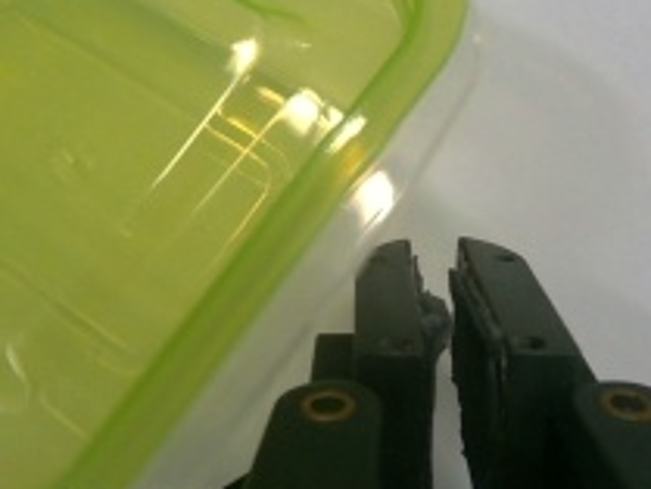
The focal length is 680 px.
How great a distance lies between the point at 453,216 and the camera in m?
0.137

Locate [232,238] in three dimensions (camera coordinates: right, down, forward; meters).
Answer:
(-0.018, -0.001, 0.132)

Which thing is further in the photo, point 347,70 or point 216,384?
point 347,70

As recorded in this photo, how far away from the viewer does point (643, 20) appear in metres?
0.147

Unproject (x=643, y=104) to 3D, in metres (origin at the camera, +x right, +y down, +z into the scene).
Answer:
(0.067, -0.030, 0.139)

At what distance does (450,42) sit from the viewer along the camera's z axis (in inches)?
5.96

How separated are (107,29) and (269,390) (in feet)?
0.341

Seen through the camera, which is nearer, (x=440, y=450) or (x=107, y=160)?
(x=440, y=450)

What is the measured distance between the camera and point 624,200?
132 millimetres

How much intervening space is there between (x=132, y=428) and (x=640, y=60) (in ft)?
0.414

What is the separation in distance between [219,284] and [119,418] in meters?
0.029

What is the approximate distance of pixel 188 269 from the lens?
0.131 meters

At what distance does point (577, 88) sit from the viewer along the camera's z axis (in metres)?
0.143

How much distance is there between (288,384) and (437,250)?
37mm

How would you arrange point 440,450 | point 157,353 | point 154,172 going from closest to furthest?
point 440,450
point 157,353
point 154,172

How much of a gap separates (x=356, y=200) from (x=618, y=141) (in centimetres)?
5.7

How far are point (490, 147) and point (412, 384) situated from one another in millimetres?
78

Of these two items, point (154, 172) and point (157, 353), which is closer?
point (157, 353)

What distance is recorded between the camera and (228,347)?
12.0 cm

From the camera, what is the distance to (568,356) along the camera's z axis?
0.073 m

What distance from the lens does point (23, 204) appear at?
0.488ft

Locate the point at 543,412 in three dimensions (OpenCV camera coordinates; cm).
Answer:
(2.4, 1.9, 7.3)

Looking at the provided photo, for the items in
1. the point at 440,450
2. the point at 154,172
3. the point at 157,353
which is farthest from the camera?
the point at 154,172
